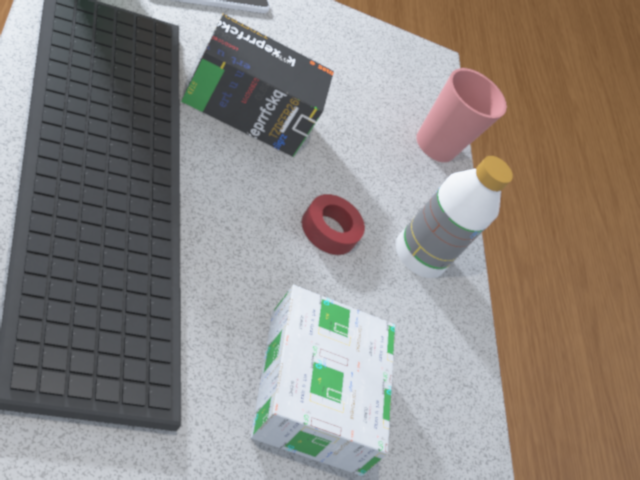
Which thing is bigger actually, the bottle or the cup?
the bottle
Do you know how wide the bottle is (centimetres)?
5.4 centimetres
Where along the depth axis is the bottle, counting from the camera (centimetres)?
83.4 centimetres
Confirm or deny: the roll of tape is wider than 10 centimetres. Yes or no?
no
The cup width (centimetres)?
5.7 centimetres
